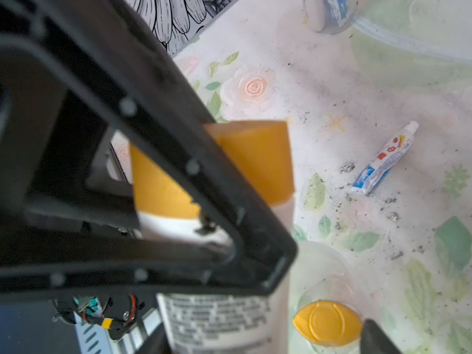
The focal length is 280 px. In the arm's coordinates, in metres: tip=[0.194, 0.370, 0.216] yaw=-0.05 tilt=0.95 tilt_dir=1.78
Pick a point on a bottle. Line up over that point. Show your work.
Bottle: at (219, 327)
Where the gripper would land: (266, 333)
Offset right in the image ≈ -0.002 m
Offset up in the image ≈ 0.002 m
Image right, in the arm's axes = (cos(yaw), sin(yaw)) = (cos(-0.05), sin(-0.05)) = (0.999, -0.050)
Image up, in the arm's axes = (-sin(yaw), cos(yaw)) = (0.050, 0.999)
Move = offset right * image right + offset up * image up = -0.002 * (0.999, -0.050) + 0.002 * (0.050, 0.999) = (-0.002, 0.002) m
Goal = tip + move = (0.194, 0.370) + (-0.002, 0.002) = (0.192, 0.372) m
Length of the move = sqrt((-0.002)^2 + 0.002^2) = 0.003 m
Lined up before moving (within 0.02 m)? 0.003 < 0.02, so yes
